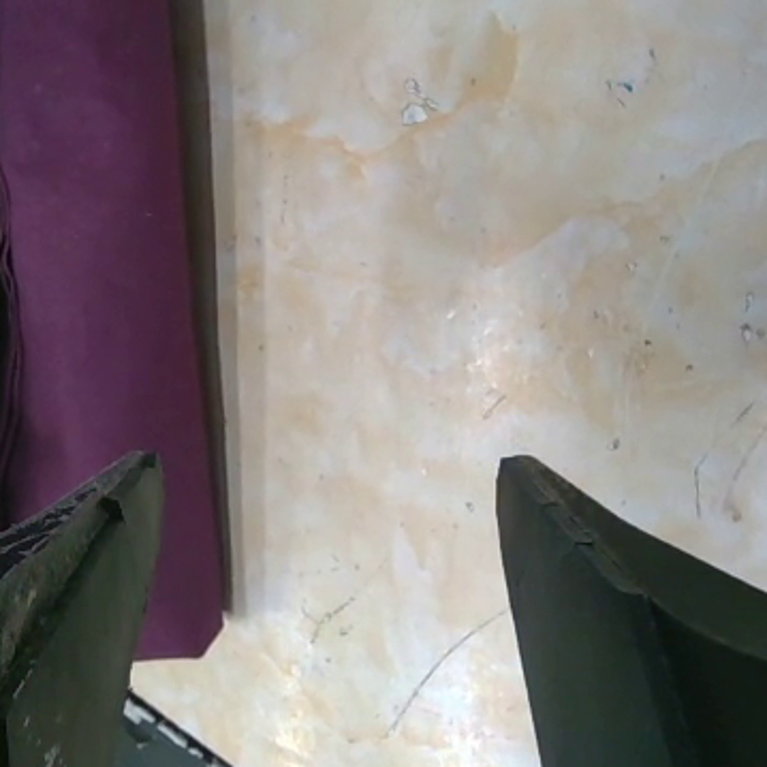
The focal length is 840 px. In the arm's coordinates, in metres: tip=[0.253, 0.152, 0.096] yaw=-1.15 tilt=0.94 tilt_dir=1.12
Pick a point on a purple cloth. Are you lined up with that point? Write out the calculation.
Purple cloth: pixel (3, 349)
Spot straight below the gripper: (556, 373)
Error right in the picture ≈ -0.176 m
Error up in the picture ≈ -0.011 m (measured parallel to the ground, though from here the point appears above the landing spot)
Picture right, in the arm's axes = (cos(yaw), sin(yaw)) = (cos(-1.15), sin(-1.15)) = (0.408, -0.913)
Picture up, in the arm's axes = (-sin(yaw), cos(yaw)) = (0.913, 0.408)
Move = error right × picture right + error up × picture up = -0.176 × (0.408, -0.913) + (-0.011) × (0.913, 0.408) = (-0.082, 0.156) m
New position = tip + move = (0.253, 0.152) + (-0.082, 0.156) = (0.171, 0.308) m
Length of the move = √((-0.082)² + 0.156²) = 0.176 m
Lined up (within 0.02 m)? 0.176 ≥ 0.02, so no
